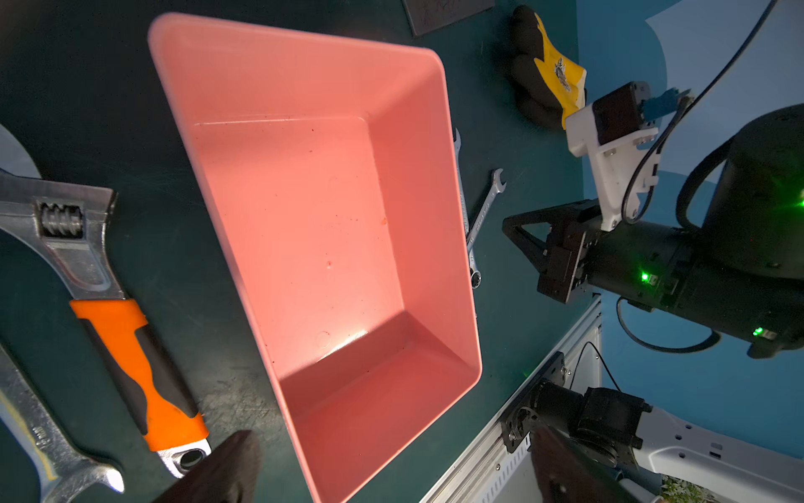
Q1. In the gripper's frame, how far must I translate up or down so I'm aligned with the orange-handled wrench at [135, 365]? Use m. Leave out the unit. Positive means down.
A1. 0.032

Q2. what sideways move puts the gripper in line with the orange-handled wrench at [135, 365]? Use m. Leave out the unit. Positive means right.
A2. -0.149

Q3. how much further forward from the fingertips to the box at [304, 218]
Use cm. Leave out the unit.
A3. 14.8

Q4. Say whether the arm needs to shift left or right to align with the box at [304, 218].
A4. left

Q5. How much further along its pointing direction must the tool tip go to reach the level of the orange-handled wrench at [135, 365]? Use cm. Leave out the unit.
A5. 5.5

